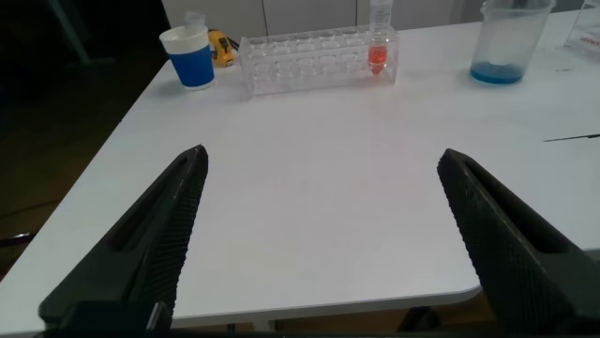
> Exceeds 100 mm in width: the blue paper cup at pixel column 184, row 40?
nope
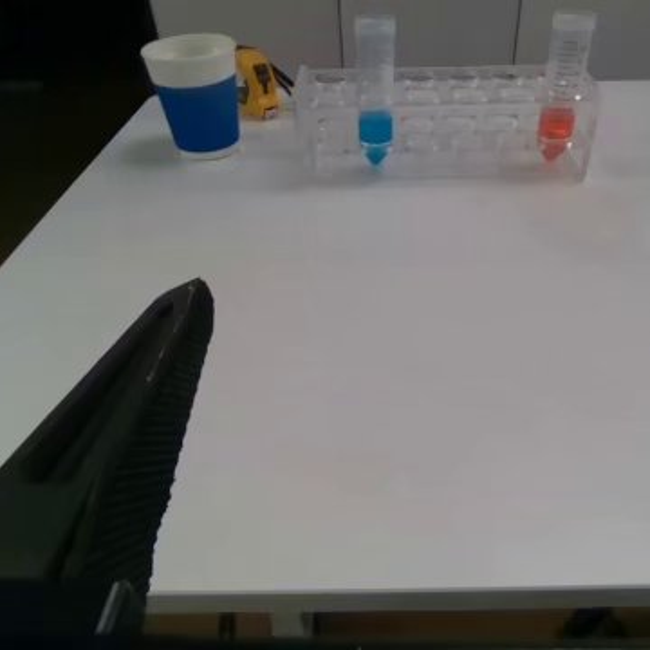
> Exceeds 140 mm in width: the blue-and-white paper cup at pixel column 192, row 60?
nope
